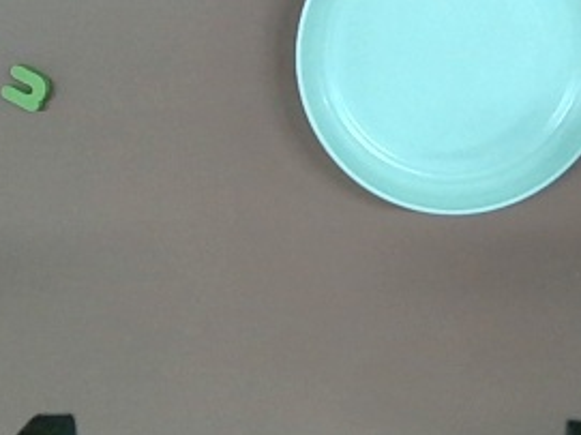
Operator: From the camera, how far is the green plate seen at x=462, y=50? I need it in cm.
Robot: The distance between the lens and the green plate seen at x=462, y=50 is 50.5 centimetres.
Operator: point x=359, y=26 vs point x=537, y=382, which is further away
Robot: Of the pair point x=359, y=26 and point x=537, y=382, the one farther out is point x=537, y=382.
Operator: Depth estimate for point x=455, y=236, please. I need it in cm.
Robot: Looking through the camera, point x=455, y=236 is about 55.0 centimetres away.
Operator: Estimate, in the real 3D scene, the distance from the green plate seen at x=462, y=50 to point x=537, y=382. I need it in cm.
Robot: Going straight from the green plate seen at x=462, y=50 to point x=537, y=382 covers 24.3 centimetres.
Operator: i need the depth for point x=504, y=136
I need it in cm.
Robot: Looking through the camera, point x=504, y=136 is about 52.1 centimetres away.
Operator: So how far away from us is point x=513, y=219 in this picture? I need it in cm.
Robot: The distance between the lens and point x=513, y=219 is 54.4 centimetres.
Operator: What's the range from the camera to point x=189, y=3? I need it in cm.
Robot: Along the camera's viewing axis, point x=189, y=3 is 50.9 centimetres out.
